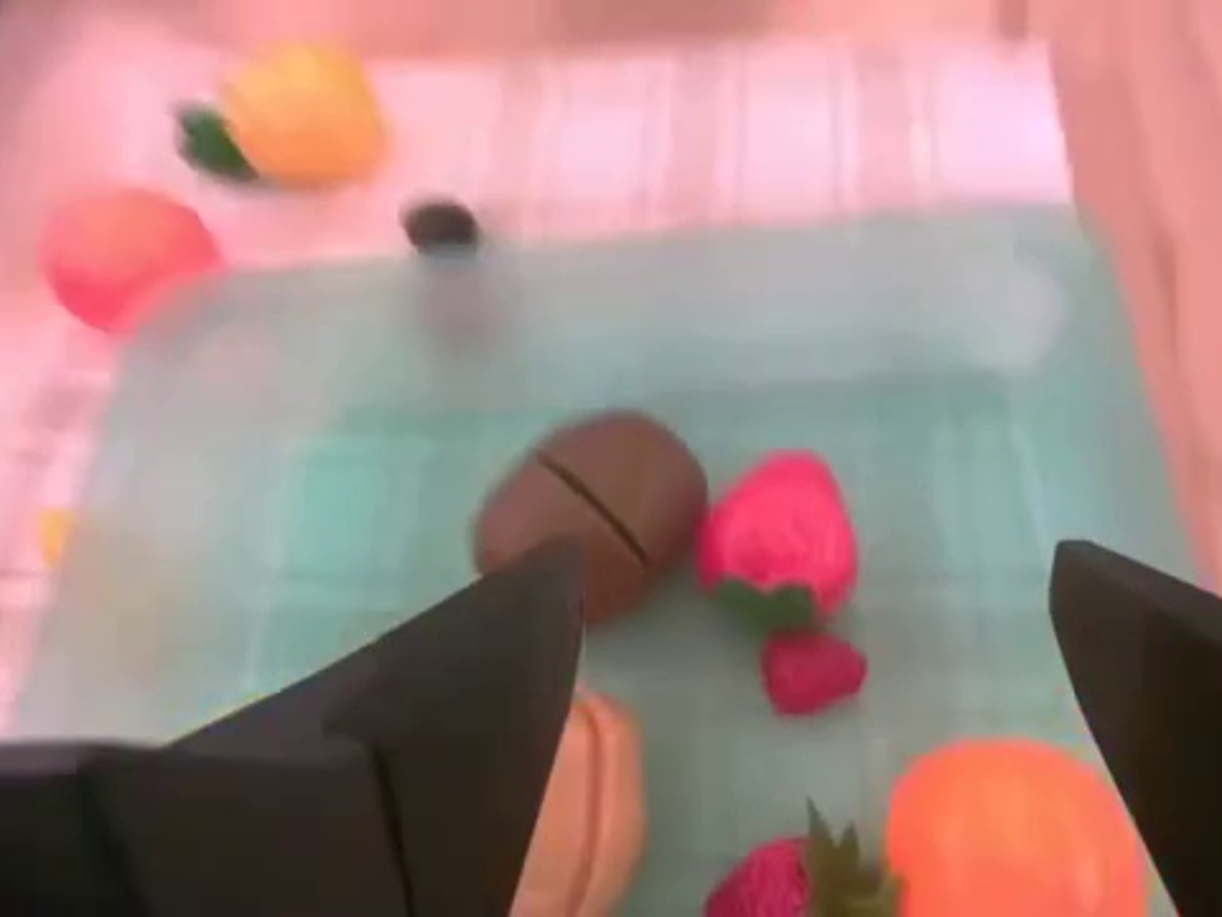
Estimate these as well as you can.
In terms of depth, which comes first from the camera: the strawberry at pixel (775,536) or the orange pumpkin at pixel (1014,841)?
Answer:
the orange pumpkin
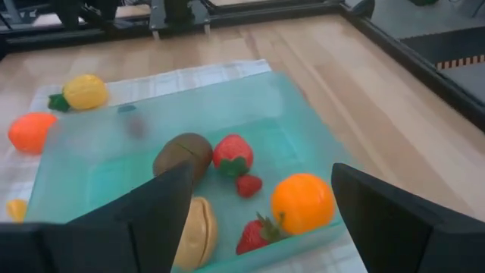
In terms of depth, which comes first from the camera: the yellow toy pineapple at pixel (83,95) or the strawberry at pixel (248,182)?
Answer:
the strawberry
